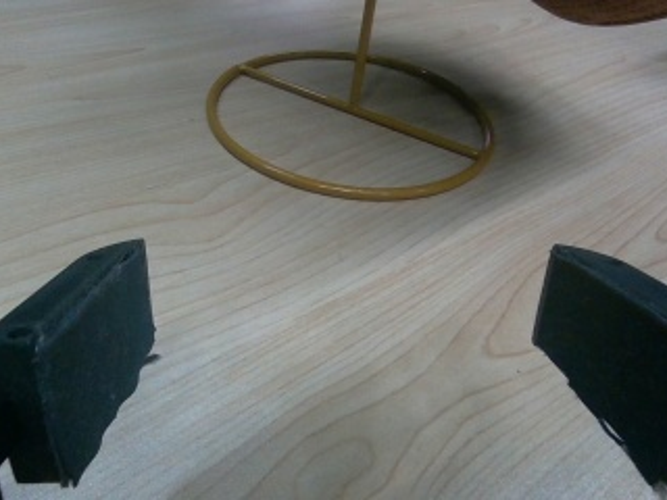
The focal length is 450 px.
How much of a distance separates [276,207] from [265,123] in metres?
0.072

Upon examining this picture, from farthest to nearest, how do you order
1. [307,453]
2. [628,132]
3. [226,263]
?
[628,132] → [226,263] → [307,453]

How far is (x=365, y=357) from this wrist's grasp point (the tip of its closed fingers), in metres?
0.045

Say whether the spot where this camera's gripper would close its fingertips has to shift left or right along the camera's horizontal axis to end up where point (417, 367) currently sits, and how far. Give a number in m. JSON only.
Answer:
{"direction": "right", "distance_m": 0.025}

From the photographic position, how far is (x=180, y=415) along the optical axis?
0.127m

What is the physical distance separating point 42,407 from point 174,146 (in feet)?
0.604

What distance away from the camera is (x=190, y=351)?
14.2cm

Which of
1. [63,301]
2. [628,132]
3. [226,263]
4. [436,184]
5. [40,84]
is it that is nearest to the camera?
[63,301]

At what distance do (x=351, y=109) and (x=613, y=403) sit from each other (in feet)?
0.733

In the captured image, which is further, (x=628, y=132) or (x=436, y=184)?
(x=628, y=132)

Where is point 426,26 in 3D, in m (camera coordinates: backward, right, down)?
(-0.389, 0.078, -0.190)

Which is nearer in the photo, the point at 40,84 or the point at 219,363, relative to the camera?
the point at 219,363

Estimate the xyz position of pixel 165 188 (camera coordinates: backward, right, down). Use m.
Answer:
(-0.198, -0.075, -0.028)

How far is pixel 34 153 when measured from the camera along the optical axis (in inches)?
8.07

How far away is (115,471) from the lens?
114 millimetres

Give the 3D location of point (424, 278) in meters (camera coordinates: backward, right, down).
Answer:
(-0.178, 0.035, 0.011)

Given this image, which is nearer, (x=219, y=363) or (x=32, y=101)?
(x=219, y=363)

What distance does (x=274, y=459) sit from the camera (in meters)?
0.122

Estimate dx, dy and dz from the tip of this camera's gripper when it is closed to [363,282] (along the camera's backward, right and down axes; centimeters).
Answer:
(-5.9, 0.9, 0.5)

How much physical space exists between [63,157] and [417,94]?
0.692ft

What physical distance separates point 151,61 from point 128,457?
0.253 m

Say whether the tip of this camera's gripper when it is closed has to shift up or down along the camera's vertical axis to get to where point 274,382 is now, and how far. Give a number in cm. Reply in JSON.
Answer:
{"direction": "down", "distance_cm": 3.3}

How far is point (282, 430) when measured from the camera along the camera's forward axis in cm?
12.8

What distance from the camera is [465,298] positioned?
0.567 feet

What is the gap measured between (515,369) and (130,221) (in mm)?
155

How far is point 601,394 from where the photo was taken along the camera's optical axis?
0.257ft

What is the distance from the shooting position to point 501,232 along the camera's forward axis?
204mm
